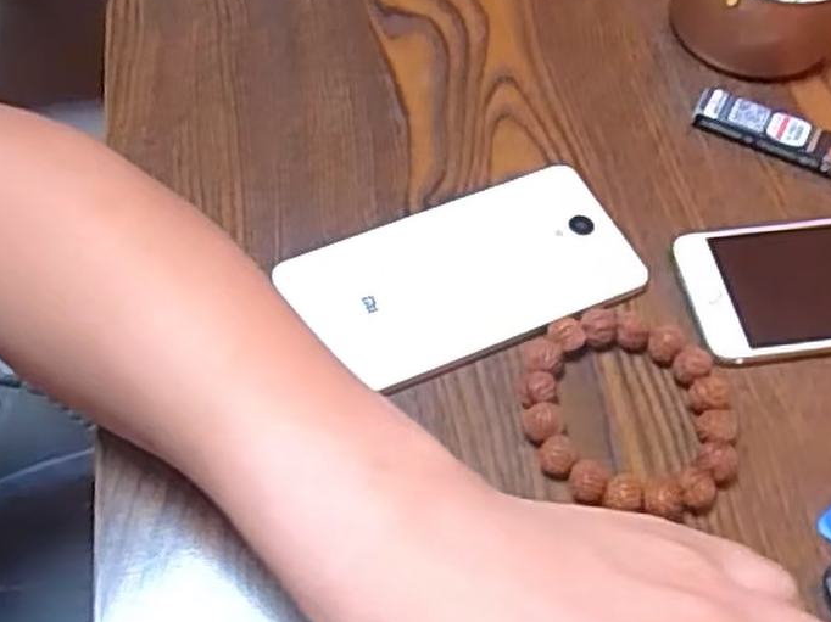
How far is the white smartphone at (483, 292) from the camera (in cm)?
41.9
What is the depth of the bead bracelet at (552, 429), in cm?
38.1
